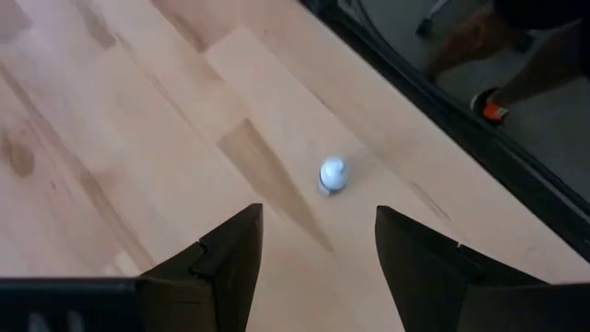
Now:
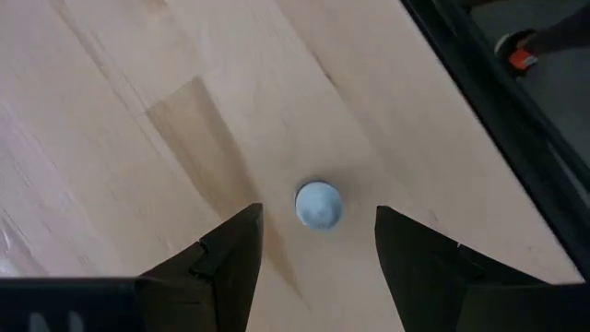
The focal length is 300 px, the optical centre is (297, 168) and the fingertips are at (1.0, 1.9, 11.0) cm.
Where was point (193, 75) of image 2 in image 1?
[243, 117]
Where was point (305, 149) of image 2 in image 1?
[323, 156]
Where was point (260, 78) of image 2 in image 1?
[287, 116]
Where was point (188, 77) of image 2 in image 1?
[240, 118]
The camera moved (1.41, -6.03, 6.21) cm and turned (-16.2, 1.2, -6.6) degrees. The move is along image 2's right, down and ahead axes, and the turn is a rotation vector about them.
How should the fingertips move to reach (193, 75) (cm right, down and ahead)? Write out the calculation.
Same point in image 1: (243, 117)
Lens distortion: small
Corrected for the turn = (243, 117) rotated by (16.2, -1.2, 6.6) degrees = (243, 15)
Disparity in y = 15 − 75 = -60 px
Pixels from centre = 15 − 168 = -153 px
Depth = (focal length × move down − pixels from centre × move ahead) / disparity = (300 × (-6.03) − (-153) × 6.21) / (-60) = (-1809 − (-950.13)) / (-60) = -858.87 / (-60) = 14.3 cm
Right of the camera = (x − centre x) × depth / focal length = (193 − 297) × 14.3 / 300 = -5.0 cm
Down from the camera = (y − centre y) × depth / focal length = (75 − 168) × 14.3 / 300 = -4.4 cm
From the fingertips = (right, down, depth) − fingertips = (-5.0, -4.4, 14.3) − (1.0, 1.9, 11.0) = (-6.0, -6.3, 3.3) cm
If I closed now, would that point be between the fingertips? no
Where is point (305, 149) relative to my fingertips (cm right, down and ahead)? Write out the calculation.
Same point in image 1: (323, 156)
Lens distortion: small
Corrected for the turn = (323, 156) rotated by (16.2, -1.2, 6.6) degrees = (324, 71)
Disparity in y = 71 − 149 = -78 px
Pixels from centre = 71 − 168 = -97 px
Depth = (focal length × move down − pixels from centre × move ahead) / disparity = (300 × (-6.03) − (-97) × 6.21) / (-78) = (-1809 − (-602.37)) / (-78) = -1206.63 / (-78) = 15.5 cm
Right of the camera = (x − centre x) × depth / focal length = (305 − 297) × 15.5 / 300 = 0.4 cm
Down from the camera = (y − centre y) × depth / focal length = (149 − 168) × 15.5 / 300 = -1.0 cm
From the fingertips = (right, down, depth) − fingertips = (0.4, -1.0, 15.5) − (1.0, 1.9, 11.0) = (-0.6, -2.9, 4.5) cm
If I closed now, would that point be between the fingertips? no
